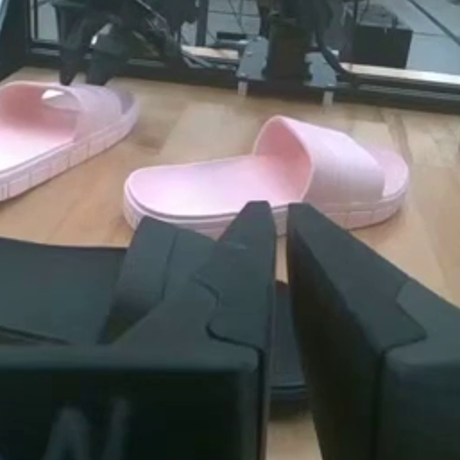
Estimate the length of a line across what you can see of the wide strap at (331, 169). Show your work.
Real span ≈ 11.0 cm
Edge pixels: (254, 148), (383, 183)
Apparent span = √((383 − 254)² + (183 − 148)²) = 134 px
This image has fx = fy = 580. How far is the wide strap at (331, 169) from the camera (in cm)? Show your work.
Distance from the camera = focal length × real span ÷ apparent span = 580 × 11.0 ÷ 134 = 47.6 cm
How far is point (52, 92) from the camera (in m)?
0.52
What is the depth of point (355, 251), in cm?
8.3
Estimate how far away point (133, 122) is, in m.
0.59
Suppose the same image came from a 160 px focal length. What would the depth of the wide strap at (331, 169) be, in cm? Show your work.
Distance from the camera = focal length × real span ÷ apparent span = 160 × 11.0 ÷ 134 = 13.1 cm
